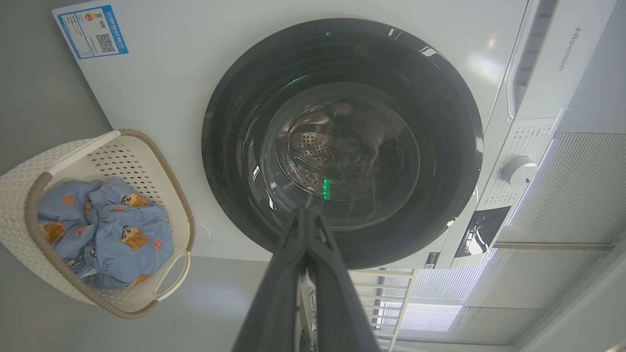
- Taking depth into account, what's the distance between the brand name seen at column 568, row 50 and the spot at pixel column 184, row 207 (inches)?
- ~27.7 inches
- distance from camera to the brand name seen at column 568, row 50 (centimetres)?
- ~31.0 centimetres
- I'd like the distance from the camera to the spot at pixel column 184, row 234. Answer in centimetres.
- ~52.2 centimetres
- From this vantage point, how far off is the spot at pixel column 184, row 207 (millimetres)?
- ~509 millimetres
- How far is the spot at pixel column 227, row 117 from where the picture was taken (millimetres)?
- ~376 millimetres
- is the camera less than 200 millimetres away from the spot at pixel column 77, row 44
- Nope
